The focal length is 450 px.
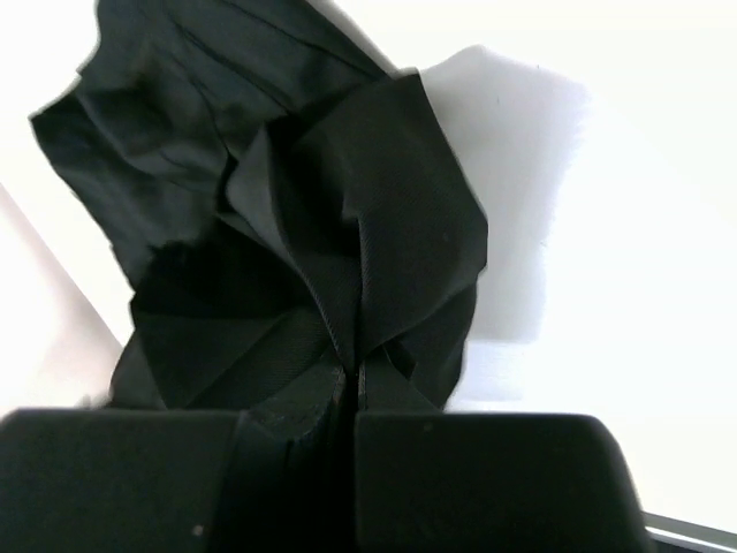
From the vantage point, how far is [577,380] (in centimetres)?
25.4

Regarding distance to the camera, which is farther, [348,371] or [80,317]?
[80,317]

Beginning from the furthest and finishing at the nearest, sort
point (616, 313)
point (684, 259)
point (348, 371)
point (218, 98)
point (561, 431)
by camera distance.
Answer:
point (218, 98), point (616, 313), point (684, 259), point (348, 371), point (561, 431)

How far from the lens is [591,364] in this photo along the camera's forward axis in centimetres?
24.3

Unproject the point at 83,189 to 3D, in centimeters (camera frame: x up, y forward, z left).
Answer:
(6.5, 35.0, 23.1)

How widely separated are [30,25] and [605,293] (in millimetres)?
499

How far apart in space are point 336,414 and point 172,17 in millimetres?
264

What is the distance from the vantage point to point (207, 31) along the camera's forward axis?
0.796 feet

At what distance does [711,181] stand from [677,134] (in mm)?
22

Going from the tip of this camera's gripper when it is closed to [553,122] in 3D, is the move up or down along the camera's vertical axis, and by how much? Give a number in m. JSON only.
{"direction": "up", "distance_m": 0.082}

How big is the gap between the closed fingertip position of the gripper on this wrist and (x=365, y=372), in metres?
0.051

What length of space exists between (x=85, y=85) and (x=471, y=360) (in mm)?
325

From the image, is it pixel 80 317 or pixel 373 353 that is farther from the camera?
pixel 80 317

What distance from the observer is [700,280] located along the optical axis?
0.619 ft

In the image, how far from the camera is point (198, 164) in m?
0.285

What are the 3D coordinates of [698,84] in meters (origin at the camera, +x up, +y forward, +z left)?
(0.066, 0.155, -0.111)

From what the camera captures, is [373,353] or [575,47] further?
[575,47]

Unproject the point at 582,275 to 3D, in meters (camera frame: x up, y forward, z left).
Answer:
(-0.001, 0.219, -0.099)

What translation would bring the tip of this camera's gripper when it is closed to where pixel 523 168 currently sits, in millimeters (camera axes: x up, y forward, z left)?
(67, 58, -72)

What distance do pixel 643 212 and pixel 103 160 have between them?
35.3 centimetres

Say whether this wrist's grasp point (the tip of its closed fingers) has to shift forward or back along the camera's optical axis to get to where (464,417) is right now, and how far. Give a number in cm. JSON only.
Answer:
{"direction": "back", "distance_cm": 11.6}

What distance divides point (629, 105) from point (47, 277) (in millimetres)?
896

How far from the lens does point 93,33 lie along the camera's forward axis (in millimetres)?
340

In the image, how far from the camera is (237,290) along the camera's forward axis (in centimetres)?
27.9

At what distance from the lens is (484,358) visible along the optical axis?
0.287 metres

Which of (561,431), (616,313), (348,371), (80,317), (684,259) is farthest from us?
(80,317)

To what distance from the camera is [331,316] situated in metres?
0.125
